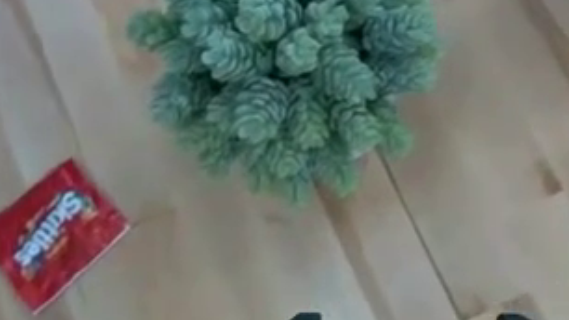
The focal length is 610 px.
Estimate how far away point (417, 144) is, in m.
0.368
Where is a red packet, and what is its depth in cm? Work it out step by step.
Position in the image: (45, 239)
Opposite edges: (3, 273), (103, 195)
Span in pixels = √((103 - 3)² + (273 - 195)²) = 127 px
True span ≈ 8.4 cm
Depth = focal length × true span / span in pixels = 610 × 8.4 / 127 = 40.3 cm
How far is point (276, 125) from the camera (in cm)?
25.2
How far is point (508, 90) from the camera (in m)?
0.364
